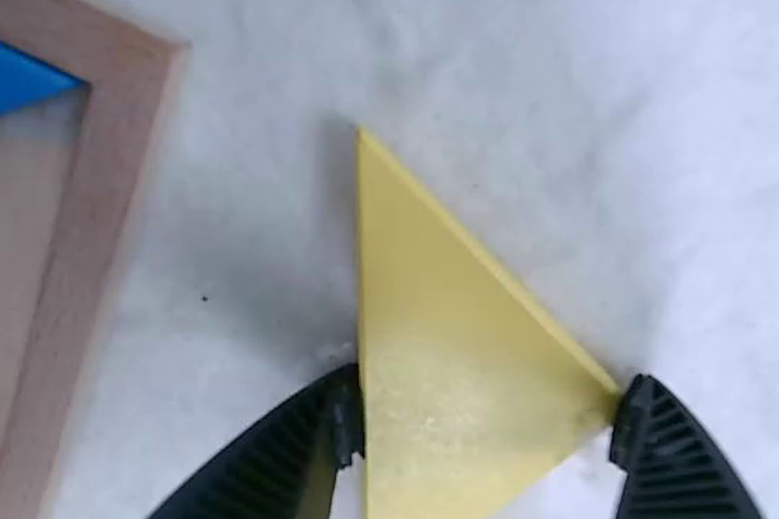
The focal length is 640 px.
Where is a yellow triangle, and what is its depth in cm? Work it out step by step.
Position in the image: (483, 394)
Edge pixels: (360, 365), (593, 360)
Size in pixels = √((593 - 360)² + (365 - 360)²) = 233 px
Real size ≈ 4.4 cm
Depth = focal length · real size / size in pixels = 640 · 4.4 / 233 = 12.1 cm
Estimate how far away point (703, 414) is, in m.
0.135
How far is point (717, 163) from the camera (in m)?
0.115
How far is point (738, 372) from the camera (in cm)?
13.1
